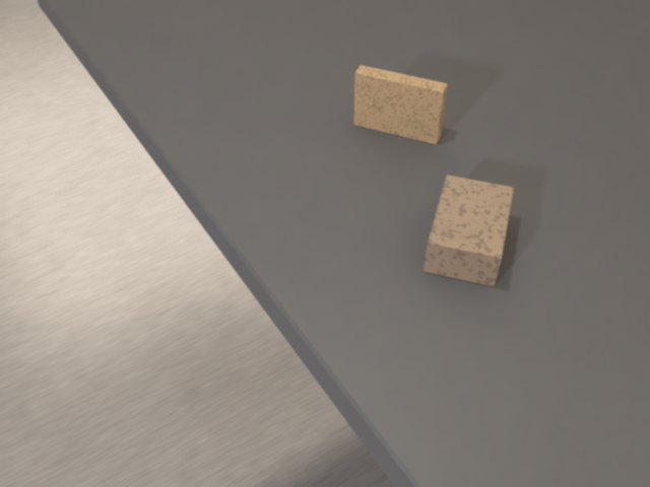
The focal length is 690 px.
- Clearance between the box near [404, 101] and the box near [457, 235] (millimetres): 62 millimeters
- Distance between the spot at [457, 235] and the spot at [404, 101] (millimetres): 128 millimeters
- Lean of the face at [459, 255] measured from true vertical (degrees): 1 degree
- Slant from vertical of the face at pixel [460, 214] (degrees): 90 degrees
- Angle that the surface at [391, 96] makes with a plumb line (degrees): 0 degrees
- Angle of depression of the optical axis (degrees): 48 degrees
